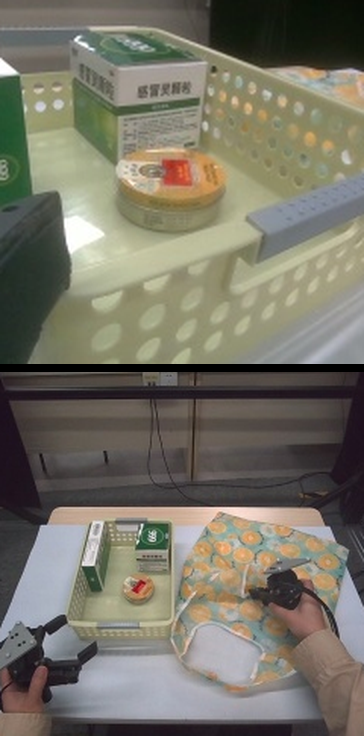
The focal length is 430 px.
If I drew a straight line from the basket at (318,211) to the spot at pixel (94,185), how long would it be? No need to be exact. Measured point to point, the basket at (318,211) and the spot at pixel (94,185) are 196 mm apart.
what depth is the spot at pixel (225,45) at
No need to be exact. The estimated depth of the spot at pixel (225,45) from the camera is 1588 mm.
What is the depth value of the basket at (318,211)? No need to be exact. From where the picture was taken, the basket at (318,211) is about 143 mm away.
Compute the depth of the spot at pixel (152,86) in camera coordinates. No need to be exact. Judging by eye, the spot at pixel (152,86) is 315 mm from the camera.
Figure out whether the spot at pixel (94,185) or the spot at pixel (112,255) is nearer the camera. Between the spot at pixel (112,255) and the spot at pixel (94,185), the one more in the foreground is the spot at pixel (112,255).
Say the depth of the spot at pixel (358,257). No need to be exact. The spot at pixel (358,257) is at a depth of 217 mm.
